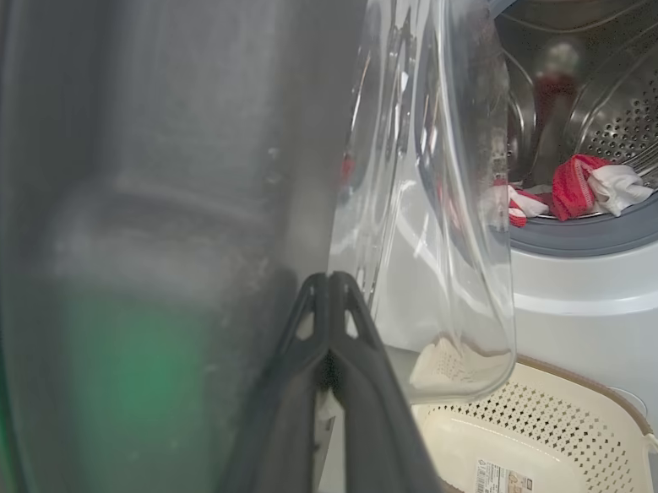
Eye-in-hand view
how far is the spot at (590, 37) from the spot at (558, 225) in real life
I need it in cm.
~37.8 cm
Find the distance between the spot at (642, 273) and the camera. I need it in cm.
~49.6 cm
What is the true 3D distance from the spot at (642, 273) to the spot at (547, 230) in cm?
~12.0 cm
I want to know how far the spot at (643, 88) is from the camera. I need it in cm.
~67.4 cm
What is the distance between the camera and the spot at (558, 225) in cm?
~54.9 cm
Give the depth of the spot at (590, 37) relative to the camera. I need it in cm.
~67.9 cm
